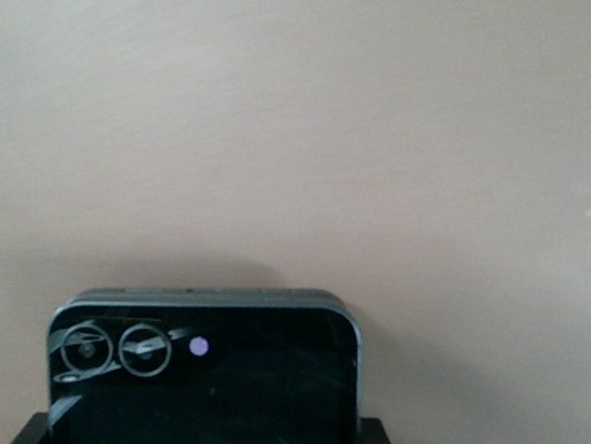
1. What's the 3D distance the small squarish black phone at 206,437 to the point at 355,245?
6.7 centimeters
2. distance camera the small squarish black phone at 206,437
13.8 centimeters
3. Nearer to camera: the point at 352,358, or the point at 452,99?
the point at 352,358
4. The point at 355,245 — depth?
17.1 centimeters
5. Give me the direct distance from the point at 20,60 to the point at 352,358.
12.3 centimeters
6. What's the z-distance of the point at 20,60 from the camera?
16.5 centimeters
7. Depth to the point at 145,386, please.
13.6 centimeters
